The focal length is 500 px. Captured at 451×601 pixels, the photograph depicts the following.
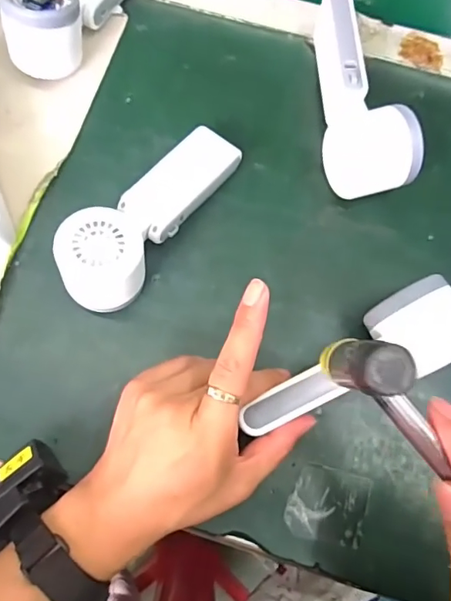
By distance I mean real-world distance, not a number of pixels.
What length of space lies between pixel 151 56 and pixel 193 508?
365 millimetres

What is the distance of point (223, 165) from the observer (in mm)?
383

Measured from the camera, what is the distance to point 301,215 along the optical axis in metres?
0.397

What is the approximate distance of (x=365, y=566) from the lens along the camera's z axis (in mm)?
319

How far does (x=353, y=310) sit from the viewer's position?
0.375 m

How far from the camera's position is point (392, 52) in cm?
45.1

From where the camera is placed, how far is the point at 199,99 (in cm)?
42.9

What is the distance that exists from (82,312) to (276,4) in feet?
1.038

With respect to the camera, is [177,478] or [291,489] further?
[291,489]

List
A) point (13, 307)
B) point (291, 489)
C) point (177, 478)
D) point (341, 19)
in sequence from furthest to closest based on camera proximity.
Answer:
point (341, 19) → point (13, 307) → point (291, 489) → point (177, 478)

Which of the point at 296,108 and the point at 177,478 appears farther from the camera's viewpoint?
the point at 296,108

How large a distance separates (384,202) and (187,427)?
0.820 ft

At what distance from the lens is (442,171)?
41.2cm

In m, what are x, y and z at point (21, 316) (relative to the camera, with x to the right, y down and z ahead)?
(-0.152, 0.013, 0.363)

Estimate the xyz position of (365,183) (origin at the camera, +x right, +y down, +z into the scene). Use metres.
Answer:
(0.104, -0.086, 0.386)

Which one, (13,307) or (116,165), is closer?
(13,307)

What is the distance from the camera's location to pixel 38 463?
0.984ft

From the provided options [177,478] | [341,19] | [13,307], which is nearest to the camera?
[177,478]

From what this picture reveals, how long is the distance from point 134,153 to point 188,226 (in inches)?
3.35

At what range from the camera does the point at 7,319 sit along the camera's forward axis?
362mm

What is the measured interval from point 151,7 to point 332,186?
0.756 feet

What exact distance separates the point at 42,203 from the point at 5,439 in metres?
0.181

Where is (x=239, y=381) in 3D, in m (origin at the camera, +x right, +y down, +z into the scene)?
(0.007, 0.044, 0.265)
